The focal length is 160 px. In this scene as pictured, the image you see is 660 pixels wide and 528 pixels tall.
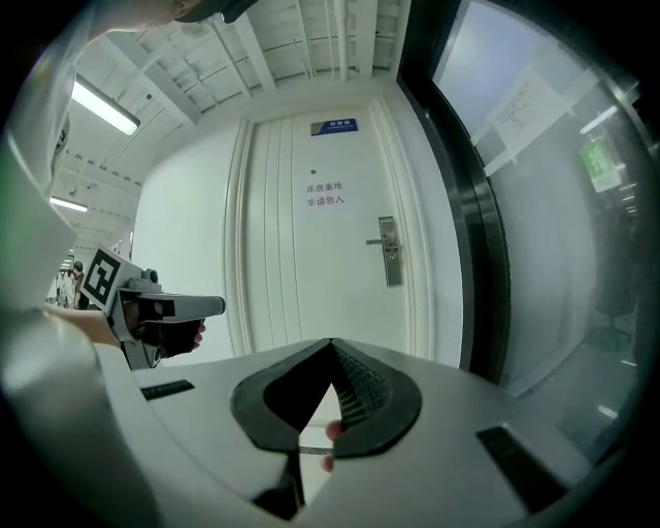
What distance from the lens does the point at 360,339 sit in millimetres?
708

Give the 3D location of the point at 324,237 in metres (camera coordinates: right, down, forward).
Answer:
(-0.035, -0.122, 0.754)

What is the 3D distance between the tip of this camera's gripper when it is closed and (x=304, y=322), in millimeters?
689

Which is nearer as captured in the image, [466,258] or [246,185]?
[466,258]

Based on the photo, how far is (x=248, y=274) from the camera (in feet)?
2.561

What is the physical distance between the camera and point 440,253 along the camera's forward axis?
2.162 ft

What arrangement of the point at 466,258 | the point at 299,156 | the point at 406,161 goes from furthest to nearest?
the point at 299,156, the point at 406,161, the point at 466,258

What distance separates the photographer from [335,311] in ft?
2.388

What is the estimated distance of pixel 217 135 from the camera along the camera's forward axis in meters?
0.826

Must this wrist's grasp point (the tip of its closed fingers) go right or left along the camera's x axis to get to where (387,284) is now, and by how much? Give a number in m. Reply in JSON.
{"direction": "right", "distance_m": 0.272}

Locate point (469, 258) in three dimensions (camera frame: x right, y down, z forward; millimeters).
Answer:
(649, -20, 590)

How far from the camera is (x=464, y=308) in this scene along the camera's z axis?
615mm

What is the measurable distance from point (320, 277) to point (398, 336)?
1.593 feet

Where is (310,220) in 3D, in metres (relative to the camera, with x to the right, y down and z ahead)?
(-0.104, -0.214, 0.765)

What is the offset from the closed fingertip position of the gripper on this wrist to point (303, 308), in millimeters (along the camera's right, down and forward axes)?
(-130, 175, 637)

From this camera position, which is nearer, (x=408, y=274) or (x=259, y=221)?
(x=408, y=274)

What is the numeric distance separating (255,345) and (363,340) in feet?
1.926

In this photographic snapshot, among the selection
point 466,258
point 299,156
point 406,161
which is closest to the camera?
point 466,258

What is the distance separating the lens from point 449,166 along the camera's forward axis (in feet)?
2.131

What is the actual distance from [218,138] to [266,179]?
2.126ft

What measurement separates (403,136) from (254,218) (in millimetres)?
981

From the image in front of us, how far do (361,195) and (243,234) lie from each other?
0.663 m

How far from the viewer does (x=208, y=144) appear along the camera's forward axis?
825mm

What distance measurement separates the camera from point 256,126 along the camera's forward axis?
2.742 ft

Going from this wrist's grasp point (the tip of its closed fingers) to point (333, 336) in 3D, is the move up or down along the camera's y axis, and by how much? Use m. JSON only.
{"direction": "down", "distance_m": 0.311}

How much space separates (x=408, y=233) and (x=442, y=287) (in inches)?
12.10
